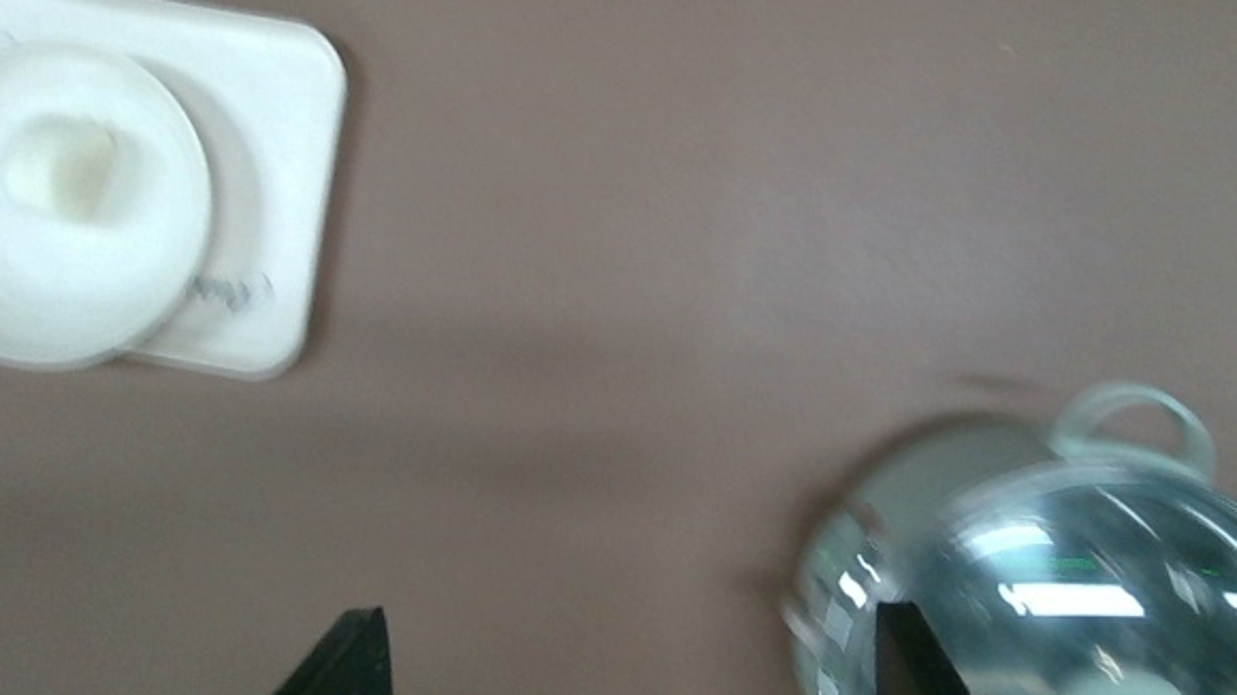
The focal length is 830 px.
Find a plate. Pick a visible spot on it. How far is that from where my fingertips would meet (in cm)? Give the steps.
Where the fingertips would meet: at (633, 619), depth ≈ 16.4 cm
Plate: at (107, 188), depth ≈ 52.1 cm
Forward = object depth - fingertip depth = 52.1 - 16.4 = 35.7 cm
Right of the fingertips ≈ -35.9 cm
Down from the fingertips ≈ -14.3 cm
Distance = √(forward² + right² + down²) = √(35.7² + (-35.9)² + (-14.3)²) = 52.6 cm
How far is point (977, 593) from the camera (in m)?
0.481
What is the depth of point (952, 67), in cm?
51.0
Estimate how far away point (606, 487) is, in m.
0.523
